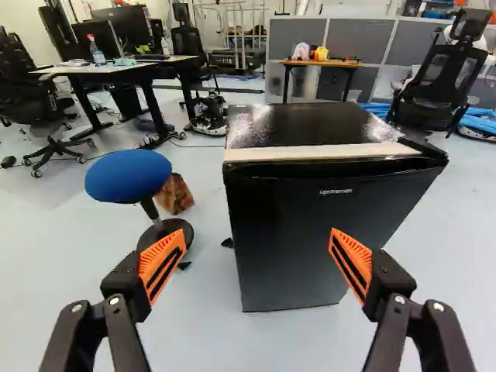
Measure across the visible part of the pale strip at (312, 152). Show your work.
True size ≈ 41.2 cm
Edge pixels: (224, 156), (413, 148)
Size in the image = √((413 - 224)² + (156 - 148)²) = 189 px
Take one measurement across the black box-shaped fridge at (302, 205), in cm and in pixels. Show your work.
True size ≈ 45.0 cm
Edge pixels: (228, 210), (419, 199)
Size in the image = √((419 - 228)² + (210 - 199)²) = 191 px
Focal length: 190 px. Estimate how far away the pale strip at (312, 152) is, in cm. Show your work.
Depth = focal length × true size / size in the image = 190 × 41.2 / 189 = 41.4 cm
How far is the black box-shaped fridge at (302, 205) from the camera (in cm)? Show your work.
Depth = focal length × true size / size in the image = 190 × 45.0 / 191 = 44.8 cm
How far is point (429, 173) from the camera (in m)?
0.381
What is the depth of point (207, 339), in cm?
77.6
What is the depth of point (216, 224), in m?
1.243
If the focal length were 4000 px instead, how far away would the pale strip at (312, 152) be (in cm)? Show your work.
Depth = focal length × true size / size in the image = 4000 × 41.2 / 189 = 872.0 cm
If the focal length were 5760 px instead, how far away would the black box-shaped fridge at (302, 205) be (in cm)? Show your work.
Depth = focal length × true size / size in the image = 5760 × 45.0 / 191 = 1357.1 cm
